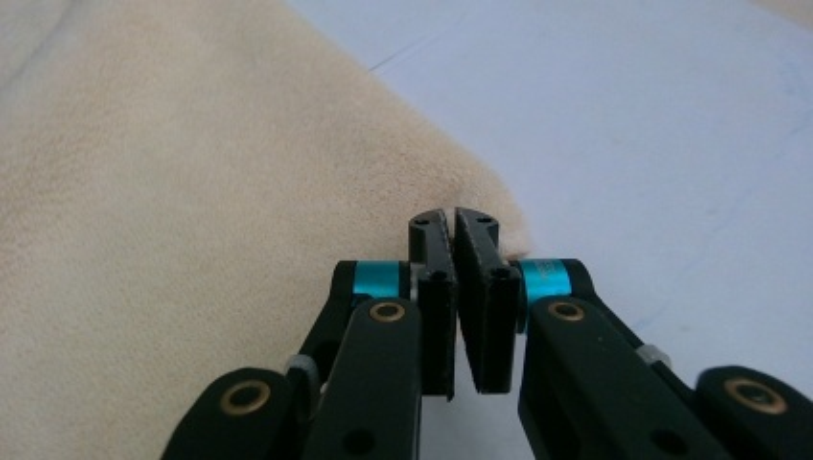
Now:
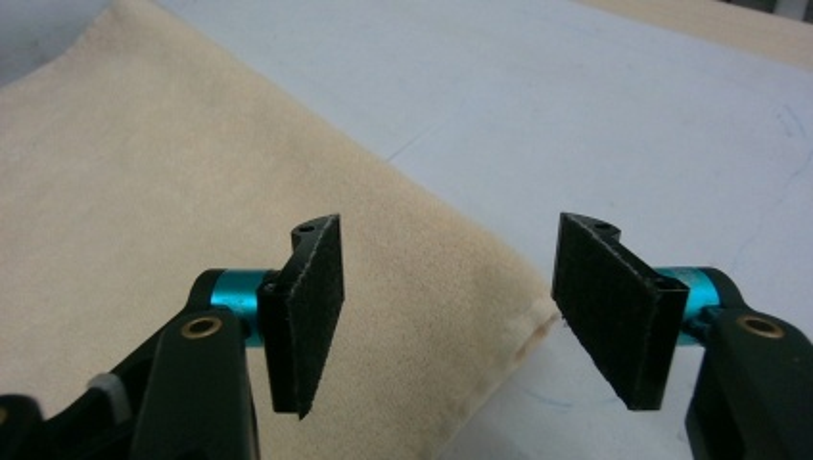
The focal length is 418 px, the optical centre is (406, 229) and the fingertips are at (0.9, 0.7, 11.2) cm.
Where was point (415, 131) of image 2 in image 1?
[405, 41]
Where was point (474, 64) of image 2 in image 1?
out of view
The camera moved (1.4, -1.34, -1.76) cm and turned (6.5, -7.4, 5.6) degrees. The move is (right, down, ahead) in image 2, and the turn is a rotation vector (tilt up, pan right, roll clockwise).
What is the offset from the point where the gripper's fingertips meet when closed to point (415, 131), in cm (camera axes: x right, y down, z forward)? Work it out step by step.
Match in image 1: (405, 41)
Lens distortion: small
Without the rotation = (405, 41) rotated by (-6.5, 7.4, -5.6) degrees = (443, 93)
Shift in y = 93 − 131 = -38 px
Pixels from centre = 93 − 229 = -136 px
Depth = (focal length × move down − pixels from centre × move ahead) / shift = (418 × (-1.34) − (-136) × (-1.76)) / (-38) = (-560.12 − 239.36) / (-38) = -799.48 / (-38) = 21.0 cm
Right of the camera = (x − centre x) × depth / focal length = (415 − 406) × 21.0 / 418 = 0.5 cm
Down from the camera = (y − centre y) × depth / focal length = (131 − 229) × 21.0 / 418 = -4.9 cm
Offset = (right, down, depth) − fingertips = (0.5, -4.9, 21.0) − (0.9, 0.7, 11.2) = (-0.4, -5.6, 9.8) cm
Would closing now pinch that exact spot? no
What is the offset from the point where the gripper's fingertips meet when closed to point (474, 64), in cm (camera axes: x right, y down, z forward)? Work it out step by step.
Match in image 1: out of view, so can't triangulate
Depth ≈ 22.8 cm
Right of the camera = (x − centre x) × depth / focal length = (474 − 406) × 22.8 / 418 = 3.7 cm
Down from the camera = (y − centre y) × depth / focal length = (64 − 229) × 22.8 / 418 = -9.0 cm
Offset = (right, down, depth) − fingertips = (3.7, -9.0, 22.8) − (0.9, 0.7, 11.2) = (2.8, -9.7, 11.6) cm
Would closing now pinch that exact spot? no
